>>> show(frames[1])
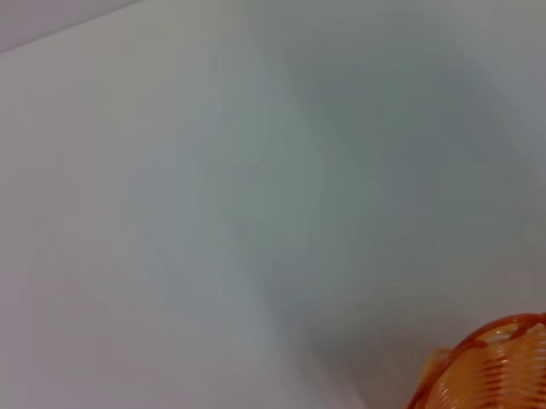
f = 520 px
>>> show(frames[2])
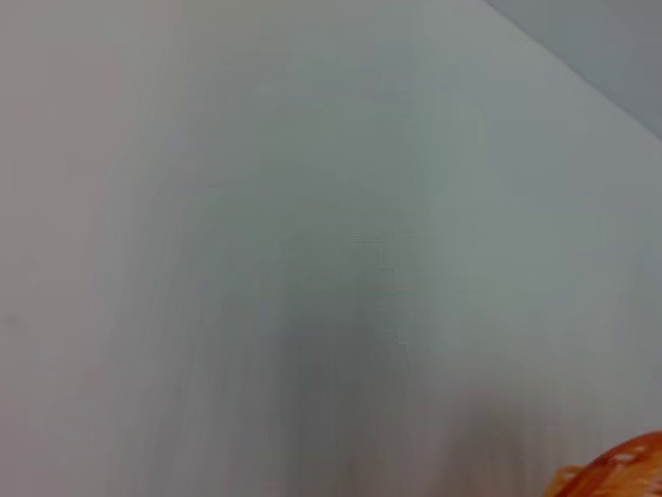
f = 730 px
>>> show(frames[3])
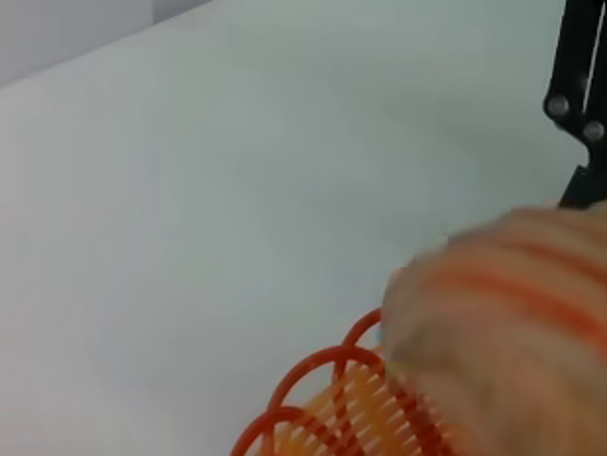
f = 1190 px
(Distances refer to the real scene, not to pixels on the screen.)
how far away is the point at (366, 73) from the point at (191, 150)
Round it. Approximately 11 cm
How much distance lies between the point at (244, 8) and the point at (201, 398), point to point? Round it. Approximately 29 cm
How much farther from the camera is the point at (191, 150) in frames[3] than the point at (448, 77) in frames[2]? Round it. 16 cm
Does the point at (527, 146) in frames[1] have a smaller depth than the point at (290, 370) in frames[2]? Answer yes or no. No
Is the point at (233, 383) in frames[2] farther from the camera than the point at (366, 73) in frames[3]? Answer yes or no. No
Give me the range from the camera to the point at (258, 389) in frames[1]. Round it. Approximately 22 cm
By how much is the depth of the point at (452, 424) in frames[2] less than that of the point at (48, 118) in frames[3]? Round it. 23 cm
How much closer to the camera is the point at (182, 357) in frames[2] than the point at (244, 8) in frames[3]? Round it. 40 cm
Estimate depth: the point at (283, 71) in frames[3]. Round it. Approximately 54 cm
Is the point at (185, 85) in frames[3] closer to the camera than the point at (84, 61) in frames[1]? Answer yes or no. No
